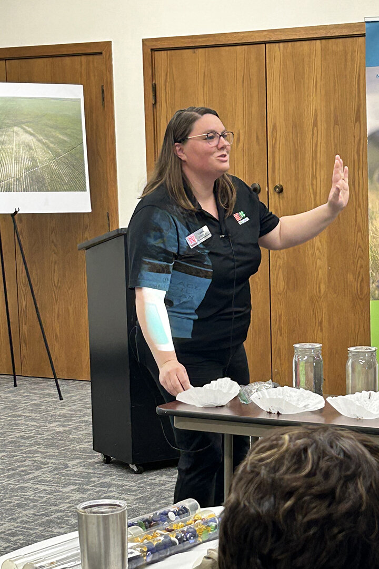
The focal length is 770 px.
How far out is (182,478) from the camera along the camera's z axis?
2250 mm

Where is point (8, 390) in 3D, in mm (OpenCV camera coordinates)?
(-1233, 718, 5230)

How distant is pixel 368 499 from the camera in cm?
61

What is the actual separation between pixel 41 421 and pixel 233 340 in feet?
7.69

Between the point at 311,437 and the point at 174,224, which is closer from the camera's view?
the point at 311,437

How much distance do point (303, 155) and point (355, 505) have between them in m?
4.45

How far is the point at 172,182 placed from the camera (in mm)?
2281

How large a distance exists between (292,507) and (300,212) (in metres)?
4.38

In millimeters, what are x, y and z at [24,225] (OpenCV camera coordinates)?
(-1203, -432, 5605)

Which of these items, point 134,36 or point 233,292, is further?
point 134,36

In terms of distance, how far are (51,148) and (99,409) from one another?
2199 mm

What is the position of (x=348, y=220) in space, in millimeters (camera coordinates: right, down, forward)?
(1002, -404, 4855)

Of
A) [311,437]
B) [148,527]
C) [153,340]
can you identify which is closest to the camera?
[311,437]

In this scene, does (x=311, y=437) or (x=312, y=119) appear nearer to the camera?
(x=311, y=437)

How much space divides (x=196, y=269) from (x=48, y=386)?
10.9ft

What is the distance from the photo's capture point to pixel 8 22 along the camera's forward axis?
5.48 meters

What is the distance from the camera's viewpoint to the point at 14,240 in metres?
5.60

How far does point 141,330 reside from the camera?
7.55 feet

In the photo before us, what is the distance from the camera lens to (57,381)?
5031mm

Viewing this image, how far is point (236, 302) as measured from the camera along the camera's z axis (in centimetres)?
230

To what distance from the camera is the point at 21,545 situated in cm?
258

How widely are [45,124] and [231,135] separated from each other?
2.84m

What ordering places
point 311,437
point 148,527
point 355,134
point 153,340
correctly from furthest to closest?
point 355,134
point 153,340
point 148,527
point 311,437
